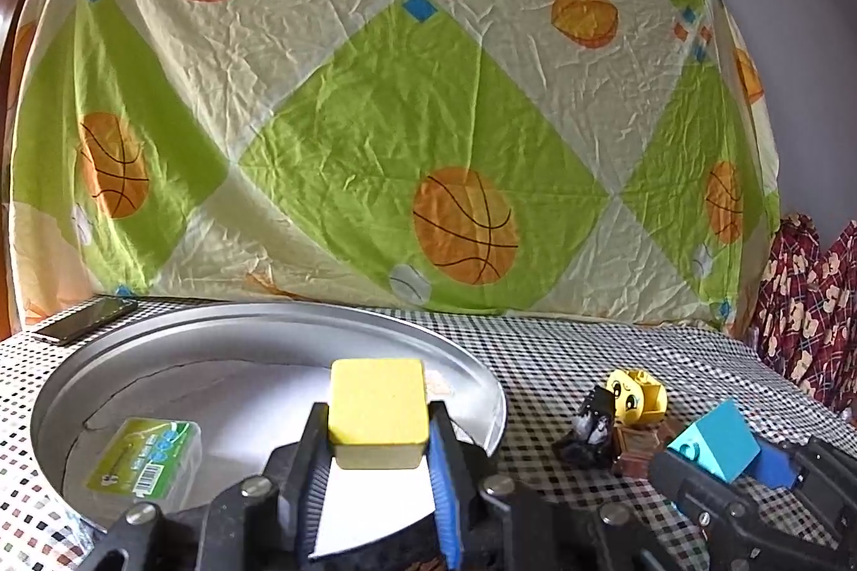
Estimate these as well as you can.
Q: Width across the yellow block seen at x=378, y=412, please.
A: Probably around 2.8 centimeters.
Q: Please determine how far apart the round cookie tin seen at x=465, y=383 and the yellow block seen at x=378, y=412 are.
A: Just about 15.3 centimeters.
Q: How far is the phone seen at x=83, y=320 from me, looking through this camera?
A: About 39.8 centimeters.
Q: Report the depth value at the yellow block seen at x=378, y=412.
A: 10.9 centimeters.
